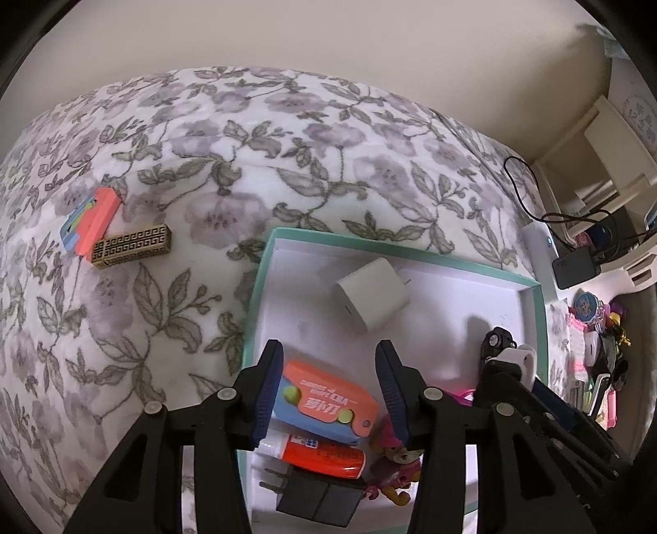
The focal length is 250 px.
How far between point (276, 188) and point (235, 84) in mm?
214

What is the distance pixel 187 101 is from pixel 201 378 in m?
0.331

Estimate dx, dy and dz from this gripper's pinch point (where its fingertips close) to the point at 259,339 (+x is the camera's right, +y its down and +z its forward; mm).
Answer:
(-47, 5, 37)

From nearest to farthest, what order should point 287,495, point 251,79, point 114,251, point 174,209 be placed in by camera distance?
point 287,495
point 114,251
point 174,209
point 251,79

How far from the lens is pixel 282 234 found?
0.565 ft

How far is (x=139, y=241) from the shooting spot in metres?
0.158

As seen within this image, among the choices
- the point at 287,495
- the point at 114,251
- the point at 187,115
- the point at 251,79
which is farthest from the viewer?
the point at 251,79

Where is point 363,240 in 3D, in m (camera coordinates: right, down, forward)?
(0.026, -0.031, 0.180)

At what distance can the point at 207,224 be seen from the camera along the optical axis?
189mm

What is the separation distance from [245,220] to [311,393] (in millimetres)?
143

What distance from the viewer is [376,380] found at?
6.94 inches

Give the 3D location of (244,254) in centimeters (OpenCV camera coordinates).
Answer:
(-6.4, -2.2, 18.8)

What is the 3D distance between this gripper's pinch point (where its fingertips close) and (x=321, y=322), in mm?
52

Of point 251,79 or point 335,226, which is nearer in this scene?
point 335,226

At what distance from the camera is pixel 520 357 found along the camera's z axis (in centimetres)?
11.9

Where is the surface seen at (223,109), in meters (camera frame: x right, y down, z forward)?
(-0.126, -0.208, 0.233)

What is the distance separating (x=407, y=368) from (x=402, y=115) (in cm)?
34.5

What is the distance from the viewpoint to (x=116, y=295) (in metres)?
0.154

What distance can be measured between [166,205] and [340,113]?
227 mm

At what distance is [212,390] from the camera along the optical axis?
0.154m

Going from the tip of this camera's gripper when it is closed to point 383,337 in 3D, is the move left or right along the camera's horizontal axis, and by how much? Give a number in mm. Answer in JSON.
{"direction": "right", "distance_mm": 43}

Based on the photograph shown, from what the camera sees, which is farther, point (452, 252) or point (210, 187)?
point (452, 252)

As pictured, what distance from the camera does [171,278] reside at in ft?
0.558

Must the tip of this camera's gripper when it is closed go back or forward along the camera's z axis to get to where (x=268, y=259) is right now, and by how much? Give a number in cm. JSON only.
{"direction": "forward", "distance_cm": 3.6}

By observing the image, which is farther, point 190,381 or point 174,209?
point 174,209

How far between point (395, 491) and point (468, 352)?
136 mm

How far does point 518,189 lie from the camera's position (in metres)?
0.314
